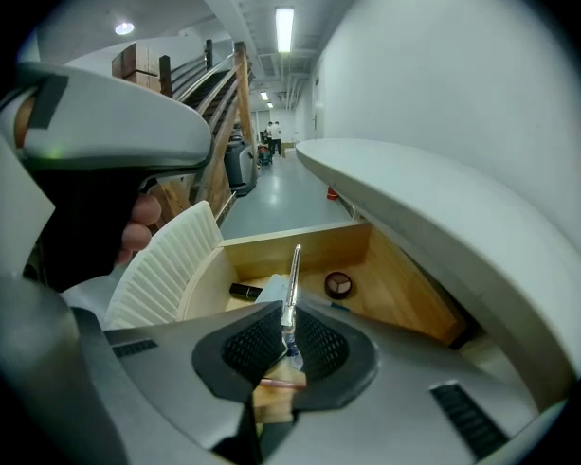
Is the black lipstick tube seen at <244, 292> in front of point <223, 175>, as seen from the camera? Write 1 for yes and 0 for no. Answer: 1
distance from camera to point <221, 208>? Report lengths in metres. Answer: 1.51
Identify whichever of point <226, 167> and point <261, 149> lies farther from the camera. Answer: point <261, 149>
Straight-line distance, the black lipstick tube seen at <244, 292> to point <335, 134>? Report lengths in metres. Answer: 2.08
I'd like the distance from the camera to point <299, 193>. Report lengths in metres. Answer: 2.01
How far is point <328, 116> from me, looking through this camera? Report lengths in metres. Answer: 1.80
